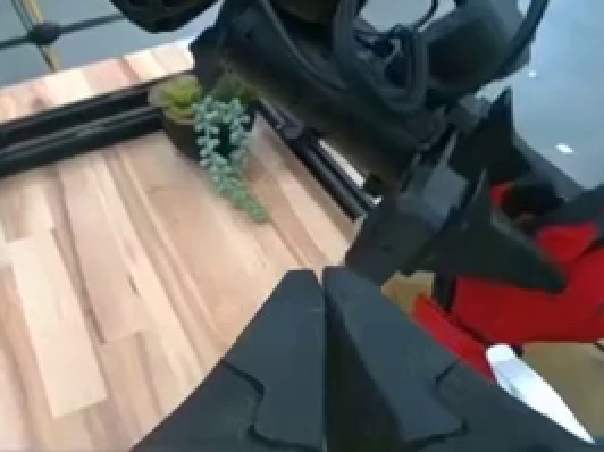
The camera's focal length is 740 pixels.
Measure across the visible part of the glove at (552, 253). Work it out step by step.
Actual span: about 8.5 cm
Edge pixels: (532, 182), (577, 341)
Apparent span = sqrt((577 - 532)^2 + (341 - 182)^2) = 165 px
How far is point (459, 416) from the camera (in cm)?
6.3
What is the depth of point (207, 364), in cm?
55.7
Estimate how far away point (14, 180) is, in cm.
75.3
